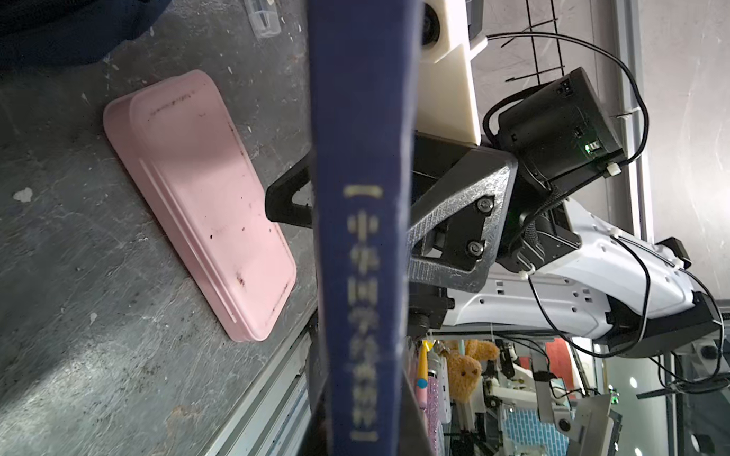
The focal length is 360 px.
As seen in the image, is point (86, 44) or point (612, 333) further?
point (612, 333)

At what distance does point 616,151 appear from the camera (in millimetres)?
217

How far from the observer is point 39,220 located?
187 millimetres

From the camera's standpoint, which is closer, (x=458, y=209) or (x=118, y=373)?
(x=458, y=209)

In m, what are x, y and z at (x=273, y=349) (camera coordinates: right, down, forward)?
(-0.090, 0.110, 0.363)

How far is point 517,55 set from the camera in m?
0.621

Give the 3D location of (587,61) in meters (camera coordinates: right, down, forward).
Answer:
(0.393, -0.276, 0.599)

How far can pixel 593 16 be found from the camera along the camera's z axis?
1.878ft

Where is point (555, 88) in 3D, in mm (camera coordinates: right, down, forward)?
(118, -82, 213)

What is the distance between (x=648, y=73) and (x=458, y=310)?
1.726ft

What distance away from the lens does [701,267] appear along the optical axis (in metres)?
0.678

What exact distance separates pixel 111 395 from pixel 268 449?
16.9cm

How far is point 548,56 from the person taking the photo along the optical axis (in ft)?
1.993

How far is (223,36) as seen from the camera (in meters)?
0.333

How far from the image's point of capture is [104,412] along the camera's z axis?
211mm

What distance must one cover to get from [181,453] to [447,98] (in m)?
0.277

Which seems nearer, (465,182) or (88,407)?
(465,182)

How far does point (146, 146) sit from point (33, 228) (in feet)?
0.224

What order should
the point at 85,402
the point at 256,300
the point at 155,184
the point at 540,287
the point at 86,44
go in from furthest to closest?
the point at 540,287, the point at 256,300, the point at 155,184, the point at 85,402, the point at 86,44

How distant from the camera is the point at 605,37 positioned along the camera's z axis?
57.9 centimetres

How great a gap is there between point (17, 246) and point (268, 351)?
0.217 m

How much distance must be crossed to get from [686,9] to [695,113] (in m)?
0.161

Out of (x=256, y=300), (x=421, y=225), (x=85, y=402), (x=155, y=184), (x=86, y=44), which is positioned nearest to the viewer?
(x=421, y=225)
